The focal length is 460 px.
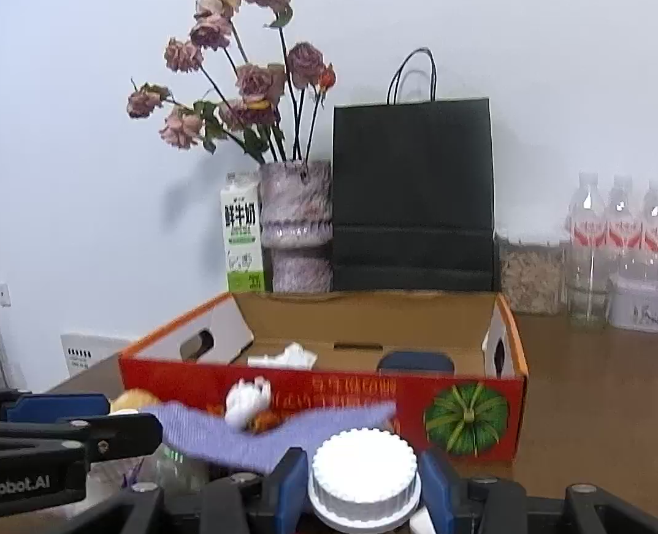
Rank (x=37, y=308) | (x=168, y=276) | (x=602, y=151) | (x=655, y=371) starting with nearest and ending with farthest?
(x=655, y=371), (x=602, y=151), (x=168, y=276), (x=37, y=308)

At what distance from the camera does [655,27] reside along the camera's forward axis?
559mm

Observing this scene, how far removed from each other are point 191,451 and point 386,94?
2.324 feet

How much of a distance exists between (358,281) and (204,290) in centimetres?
42.8

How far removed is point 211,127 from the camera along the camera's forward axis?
74.0 centimetres

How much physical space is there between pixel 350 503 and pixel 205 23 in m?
0.67

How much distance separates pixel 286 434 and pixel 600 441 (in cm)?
25.3

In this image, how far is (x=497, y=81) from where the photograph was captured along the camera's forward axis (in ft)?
2.29

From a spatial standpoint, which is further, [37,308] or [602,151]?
[37,308]

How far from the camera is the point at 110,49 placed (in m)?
1.00

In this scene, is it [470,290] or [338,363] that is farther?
[470,290]

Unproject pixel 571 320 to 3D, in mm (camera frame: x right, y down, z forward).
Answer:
(349, 67, 590)

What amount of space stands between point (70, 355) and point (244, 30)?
1.07 metres

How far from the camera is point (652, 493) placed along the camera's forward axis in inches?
8.83

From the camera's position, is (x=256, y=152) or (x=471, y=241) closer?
(x=471, y=241)

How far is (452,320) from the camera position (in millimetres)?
501

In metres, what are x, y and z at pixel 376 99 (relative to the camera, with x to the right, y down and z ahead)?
(0.080, -0.305, 0.783)

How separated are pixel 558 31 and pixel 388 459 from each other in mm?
781

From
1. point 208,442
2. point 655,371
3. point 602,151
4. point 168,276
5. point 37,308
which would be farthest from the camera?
point 37,308

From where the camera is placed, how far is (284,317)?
1.832 ft

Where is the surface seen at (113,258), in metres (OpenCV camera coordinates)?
(-0.566, -0.042, 1.114)

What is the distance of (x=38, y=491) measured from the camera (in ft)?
0.34

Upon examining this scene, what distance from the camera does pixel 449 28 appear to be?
0.71 meters
